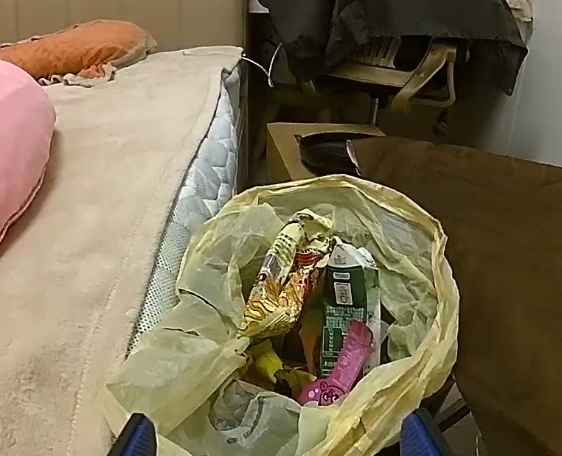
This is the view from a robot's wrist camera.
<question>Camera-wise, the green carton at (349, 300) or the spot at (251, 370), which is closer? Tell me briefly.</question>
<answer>Pretty sure it's the spot at (251, 370).</answer>
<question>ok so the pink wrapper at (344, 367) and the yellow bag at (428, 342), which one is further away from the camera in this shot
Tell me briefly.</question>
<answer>The more distant is the pink wrapper.</answer>
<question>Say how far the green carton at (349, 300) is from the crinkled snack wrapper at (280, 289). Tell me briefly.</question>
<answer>They're about 0.056 m apart.</answer>
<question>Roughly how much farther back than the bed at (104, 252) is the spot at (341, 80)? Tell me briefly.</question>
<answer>0.925 m, approximately.</answer>
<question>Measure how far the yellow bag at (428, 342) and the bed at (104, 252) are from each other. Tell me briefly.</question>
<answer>Looks like 0.248 m.</answer>
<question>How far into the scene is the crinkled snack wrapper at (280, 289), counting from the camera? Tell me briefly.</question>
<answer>0.319 m, roughly.</answer>
